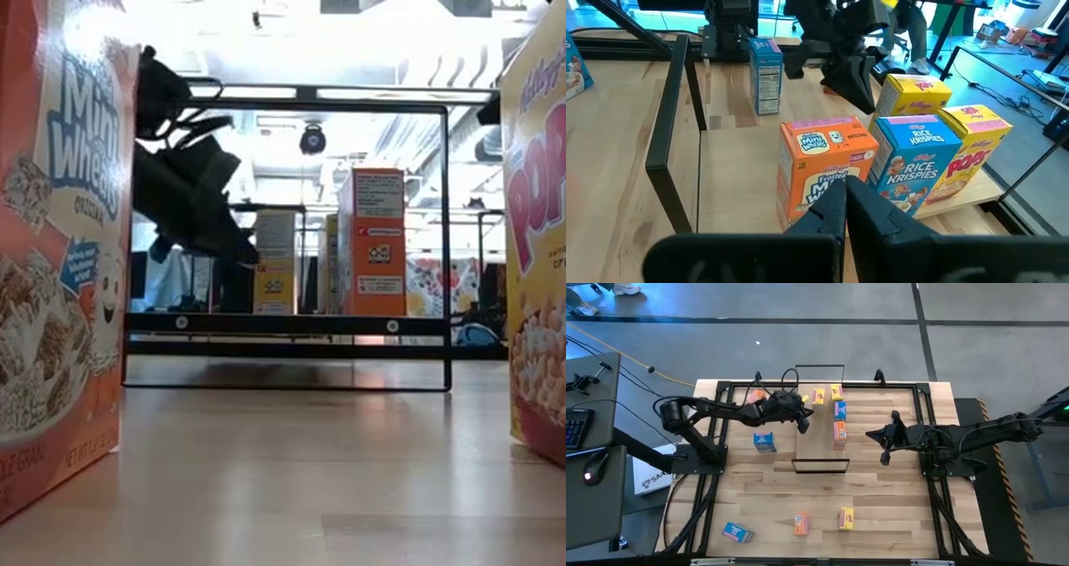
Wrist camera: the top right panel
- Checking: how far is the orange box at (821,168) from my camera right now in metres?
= 0.203
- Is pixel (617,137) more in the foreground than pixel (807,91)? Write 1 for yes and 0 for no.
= 1
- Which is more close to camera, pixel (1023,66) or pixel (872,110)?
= pixel (872,110)
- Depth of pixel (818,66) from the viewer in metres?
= 0.341
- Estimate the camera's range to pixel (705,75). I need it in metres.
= 0.569
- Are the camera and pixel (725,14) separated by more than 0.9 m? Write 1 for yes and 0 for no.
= 0
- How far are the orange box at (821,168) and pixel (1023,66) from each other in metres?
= 4.626
